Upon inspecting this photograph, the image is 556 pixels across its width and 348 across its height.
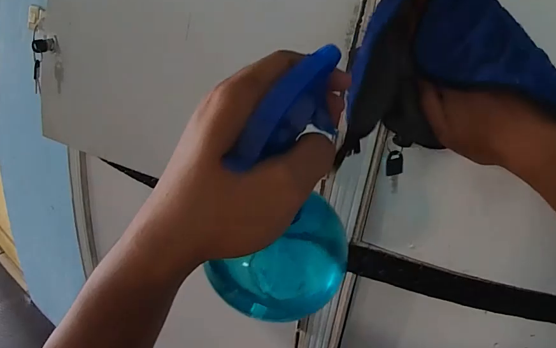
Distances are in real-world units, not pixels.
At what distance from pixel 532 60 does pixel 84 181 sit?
0.65 m

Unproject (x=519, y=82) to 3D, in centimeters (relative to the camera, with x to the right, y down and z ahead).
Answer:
(17.0, -6.3, 23.5)

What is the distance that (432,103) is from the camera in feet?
0.99

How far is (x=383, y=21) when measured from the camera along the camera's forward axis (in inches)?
11.07

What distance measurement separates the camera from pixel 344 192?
39.7 cm

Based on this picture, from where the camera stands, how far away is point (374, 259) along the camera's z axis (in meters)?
0.41

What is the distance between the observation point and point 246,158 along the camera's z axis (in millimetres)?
181

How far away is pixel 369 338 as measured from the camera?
484 mm

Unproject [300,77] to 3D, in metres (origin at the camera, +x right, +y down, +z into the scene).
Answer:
(0.011, -0.049, 0.197)

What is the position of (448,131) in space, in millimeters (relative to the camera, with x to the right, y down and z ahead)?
(139, -33, 299)

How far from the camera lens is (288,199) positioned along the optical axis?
0.19m

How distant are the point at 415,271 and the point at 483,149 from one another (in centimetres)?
16.8

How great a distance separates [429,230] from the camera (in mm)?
371

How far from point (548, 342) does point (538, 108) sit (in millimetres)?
318

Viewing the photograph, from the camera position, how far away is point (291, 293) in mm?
248
